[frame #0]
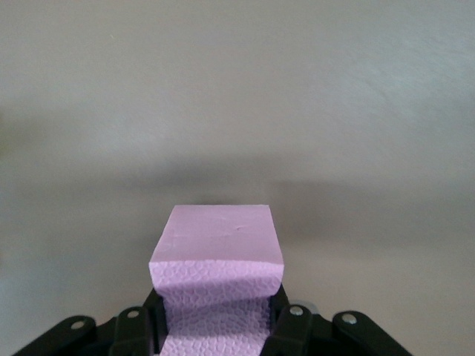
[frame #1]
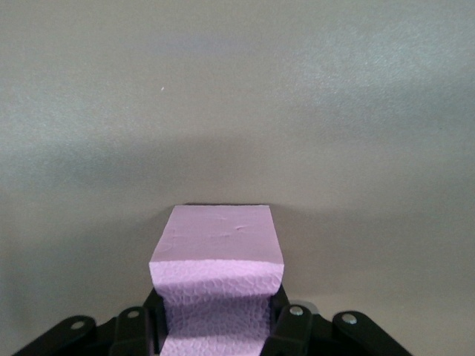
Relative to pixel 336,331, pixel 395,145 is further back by 0.071m.
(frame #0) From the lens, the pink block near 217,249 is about 0.127m away.
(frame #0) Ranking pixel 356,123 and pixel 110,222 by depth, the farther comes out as pixel 110,222.
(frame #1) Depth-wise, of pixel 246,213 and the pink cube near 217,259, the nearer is the pink cube near 217,259.
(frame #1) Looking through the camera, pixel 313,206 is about 0.184m away.
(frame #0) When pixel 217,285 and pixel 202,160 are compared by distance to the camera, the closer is pixel 217,285.
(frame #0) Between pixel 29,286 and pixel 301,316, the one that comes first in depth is pixel 301,316.
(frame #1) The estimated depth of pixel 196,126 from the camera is 0.176m.
